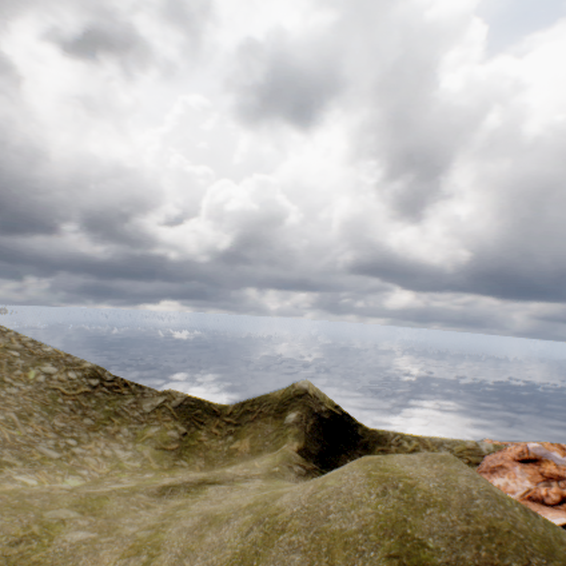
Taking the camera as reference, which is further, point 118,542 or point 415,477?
point 118,542

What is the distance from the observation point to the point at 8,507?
1162 centimetres

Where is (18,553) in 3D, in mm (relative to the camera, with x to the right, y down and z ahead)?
(-6734, 6902, 9844)

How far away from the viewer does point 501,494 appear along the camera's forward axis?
9.90m

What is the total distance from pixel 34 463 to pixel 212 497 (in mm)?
10084

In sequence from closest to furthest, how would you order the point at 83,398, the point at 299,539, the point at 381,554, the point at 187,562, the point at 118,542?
the point at 381,554
the point at 299,539
the point at 187,562
the point at 118,542
the point at 83,398

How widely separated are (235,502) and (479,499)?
7482 mm

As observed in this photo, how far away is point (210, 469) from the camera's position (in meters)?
25.8

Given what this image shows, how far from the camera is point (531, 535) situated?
885cm

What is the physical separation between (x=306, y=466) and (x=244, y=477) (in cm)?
538

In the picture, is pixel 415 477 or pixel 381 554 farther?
pixel 415 477

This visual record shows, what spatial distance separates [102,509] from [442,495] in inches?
421

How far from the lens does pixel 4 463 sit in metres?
17.8

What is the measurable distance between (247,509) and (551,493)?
53.9ft

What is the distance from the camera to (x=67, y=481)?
63.9ft

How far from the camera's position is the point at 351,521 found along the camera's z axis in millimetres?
9169

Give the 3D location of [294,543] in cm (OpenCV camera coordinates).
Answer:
(19, 563, 895)

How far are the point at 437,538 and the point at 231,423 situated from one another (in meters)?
23.2

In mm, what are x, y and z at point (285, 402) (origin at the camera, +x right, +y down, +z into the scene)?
(-61, 8765, 30396)

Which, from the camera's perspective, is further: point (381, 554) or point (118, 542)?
point (118, 542)

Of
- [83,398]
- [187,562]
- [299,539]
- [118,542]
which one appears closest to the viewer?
[299,539]

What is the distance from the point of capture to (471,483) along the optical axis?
9.93m

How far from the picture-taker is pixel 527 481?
25.2m
